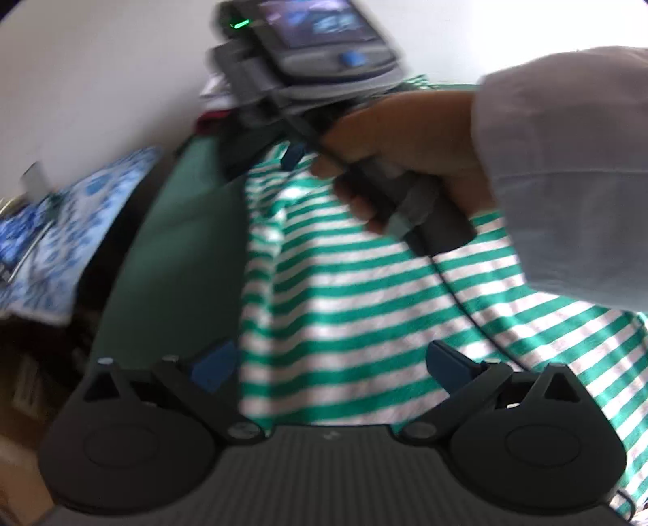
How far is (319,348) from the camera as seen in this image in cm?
17.7

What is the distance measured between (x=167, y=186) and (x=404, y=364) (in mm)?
384

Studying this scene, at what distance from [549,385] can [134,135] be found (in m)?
0.788

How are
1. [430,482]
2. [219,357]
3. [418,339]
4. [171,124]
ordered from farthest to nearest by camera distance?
[171,124] > [418,339] > [219,357] > [430,482]

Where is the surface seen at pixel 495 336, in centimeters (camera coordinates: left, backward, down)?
(-10.2, -16.8, 4.6)

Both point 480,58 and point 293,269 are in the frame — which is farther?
point 480,58

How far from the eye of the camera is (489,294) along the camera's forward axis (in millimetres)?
187

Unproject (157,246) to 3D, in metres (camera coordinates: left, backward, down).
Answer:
(0.189, -0.282, -0.019)

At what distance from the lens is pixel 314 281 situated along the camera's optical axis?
212mm

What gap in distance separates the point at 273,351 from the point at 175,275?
0.132 metres

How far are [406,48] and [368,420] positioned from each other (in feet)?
2.361

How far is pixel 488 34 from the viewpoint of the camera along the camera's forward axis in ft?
1.723

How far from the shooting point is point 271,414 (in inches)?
6.12

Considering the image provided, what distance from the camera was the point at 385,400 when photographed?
155mm

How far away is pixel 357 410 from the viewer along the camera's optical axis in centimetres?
15.2

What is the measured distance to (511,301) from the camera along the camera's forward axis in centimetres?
18.2

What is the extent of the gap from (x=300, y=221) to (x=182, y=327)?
13.6 centimetres

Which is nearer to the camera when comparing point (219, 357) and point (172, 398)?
point (172, 398)

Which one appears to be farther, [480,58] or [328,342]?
[480,58]

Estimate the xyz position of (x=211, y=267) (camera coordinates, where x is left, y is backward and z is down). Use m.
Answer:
(0.110, -0.253, 0.003)

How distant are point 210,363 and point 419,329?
0.127 meters

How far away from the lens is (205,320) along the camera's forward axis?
0.704 feet

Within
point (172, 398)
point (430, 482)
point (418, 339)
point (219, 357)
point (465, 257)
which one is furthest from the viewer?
point (465, 257)
